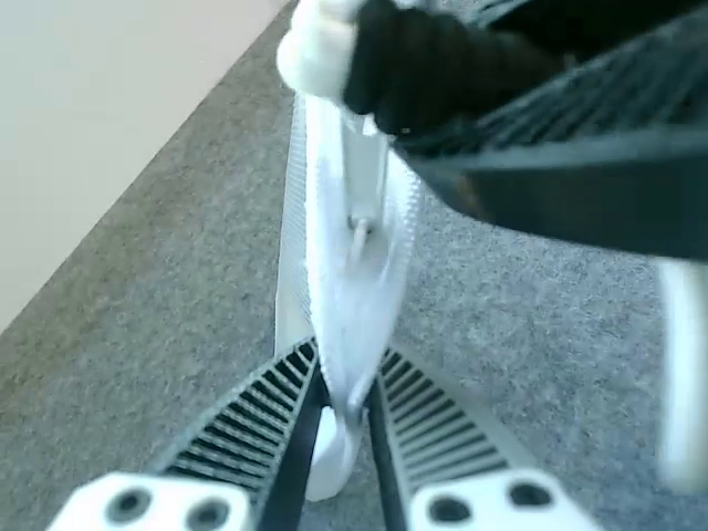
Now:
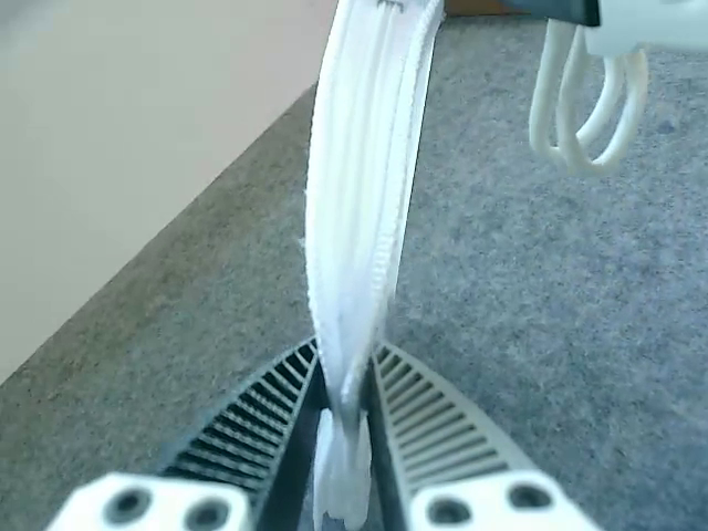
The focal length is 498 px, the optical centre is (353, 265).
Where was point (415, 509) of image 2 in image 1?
on the gripper
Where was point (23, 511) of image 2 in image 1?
out of view
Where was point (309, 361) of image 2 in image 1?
on the gripper
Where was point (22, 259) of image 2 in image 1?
out of view
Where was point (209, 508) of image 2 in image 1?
on the gripper
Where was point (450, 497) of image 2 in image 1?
on the gripper
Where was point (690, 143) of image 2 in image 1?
hidden
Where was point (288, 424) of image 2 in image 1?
on the gripper
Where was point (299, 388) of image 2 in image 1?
on the gripper
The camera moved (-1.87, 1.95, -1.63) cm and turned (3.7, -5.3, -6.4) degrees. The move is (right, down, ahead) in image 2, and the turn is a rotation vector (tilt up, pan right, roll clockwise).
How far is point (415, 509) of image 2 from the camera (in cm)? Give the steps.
Same point in image 1: it moves with the camera, so can't triangulate
Depth ~ 7.2 cm
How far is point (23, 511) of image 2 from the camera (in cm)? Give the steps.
Same point in image 1: out of view, so can't triangulate
Depth ~ 36.5 cm
